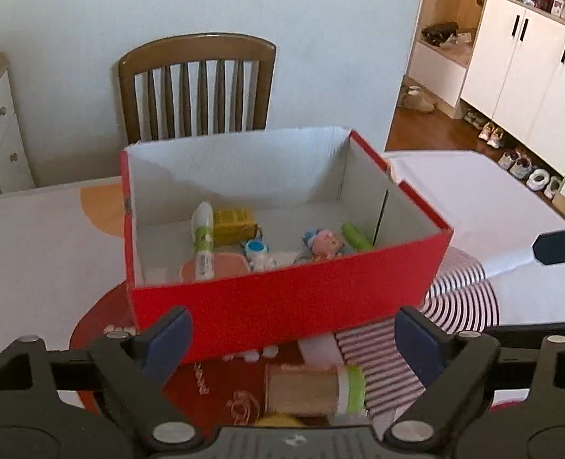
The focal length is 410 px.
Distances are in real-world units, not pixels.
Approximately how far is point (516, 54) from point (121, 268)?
8.114 ft

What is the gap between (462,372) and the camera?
77 mm

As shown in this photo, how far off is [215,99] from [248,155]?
779mm

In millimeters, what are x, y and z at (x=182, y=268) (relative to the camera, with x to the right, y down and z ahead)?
(-99, 39, 397)

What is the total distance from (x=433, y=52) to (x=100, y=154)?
8.143ft

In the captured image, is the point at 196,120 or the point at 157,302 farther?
the point at 196,120

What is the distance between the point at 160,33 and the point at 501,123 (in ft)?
7.037

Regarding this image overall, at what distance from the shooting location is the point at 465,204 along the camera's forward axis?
0.573 m

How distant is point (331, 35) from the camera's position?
45.28 inches

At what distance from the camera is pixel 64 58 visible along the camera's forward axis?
91.2 cm

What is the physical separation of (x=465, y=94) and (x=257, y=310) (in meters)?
2.709

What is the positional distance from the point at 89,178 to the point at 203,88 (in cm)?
45.6

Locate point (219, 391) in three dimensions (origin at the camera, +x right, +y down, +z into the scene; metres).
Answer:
(-0.054, 0.139, 0.327)

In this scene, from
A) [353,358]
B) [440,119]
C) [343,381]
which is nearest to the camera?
[343,381]

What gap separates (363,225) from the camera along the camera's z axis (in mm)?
492

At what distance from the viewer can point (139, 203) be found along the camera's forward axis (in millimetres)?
447

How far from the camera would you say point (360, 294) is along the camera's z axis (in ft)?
1.131

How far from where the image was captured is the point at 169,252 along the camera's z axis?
1.447 ft

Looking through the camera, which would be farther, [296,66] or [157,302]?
[296,66]

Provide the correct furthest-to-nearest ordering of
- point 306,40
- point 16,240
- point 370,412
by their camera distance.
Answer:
point 306,40
point 16,240
point 370,412

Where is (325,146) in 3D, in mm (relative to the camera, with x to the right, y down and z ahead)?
(53, -102, 491)

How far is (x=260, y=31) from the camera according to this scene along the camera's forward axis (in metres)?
1.072

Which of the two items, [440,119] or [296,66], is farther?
[440,119]
